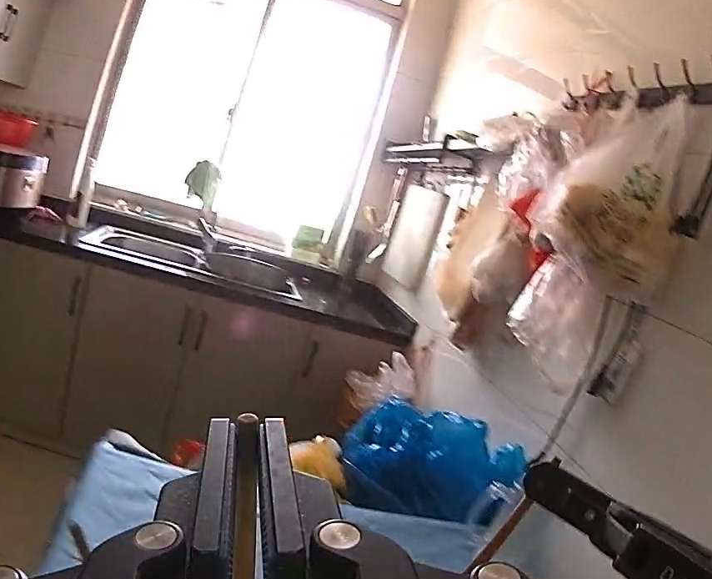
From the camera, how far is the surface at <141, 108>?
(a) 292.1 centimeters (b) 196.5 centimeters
(b)

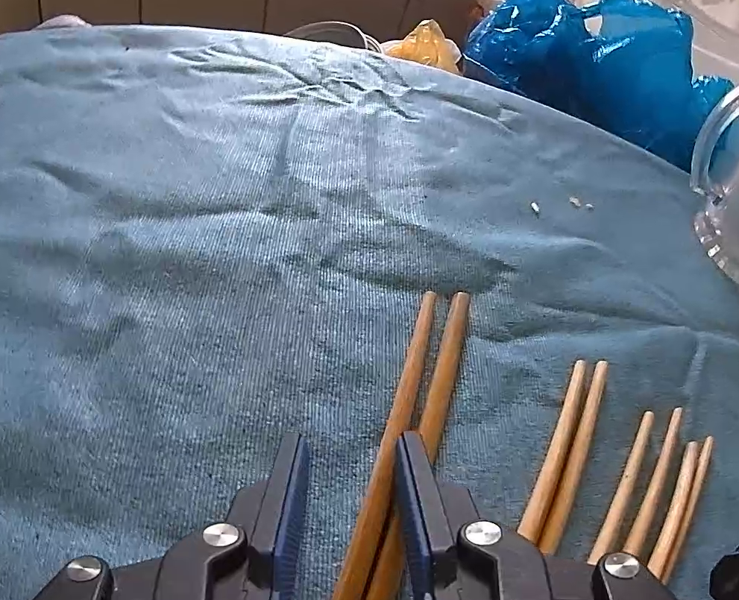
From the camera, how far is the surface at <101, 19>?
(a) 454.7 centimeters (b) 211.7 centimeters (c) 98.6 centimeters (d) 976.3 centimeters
(c)

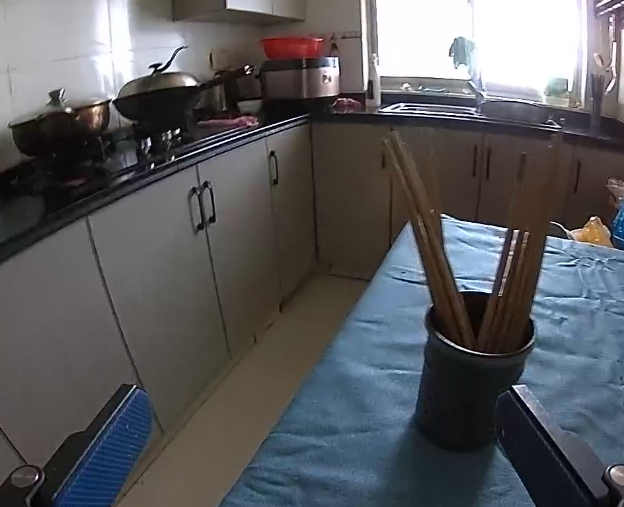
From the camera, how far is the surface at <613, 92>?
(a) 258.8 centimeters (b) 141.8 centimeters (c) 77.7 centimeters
(b)

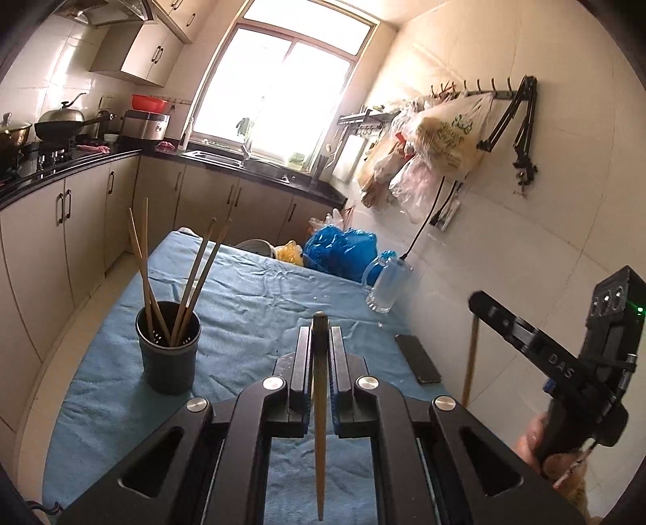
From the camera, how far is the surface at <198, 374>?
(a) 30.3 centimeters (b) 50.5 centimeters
(a)

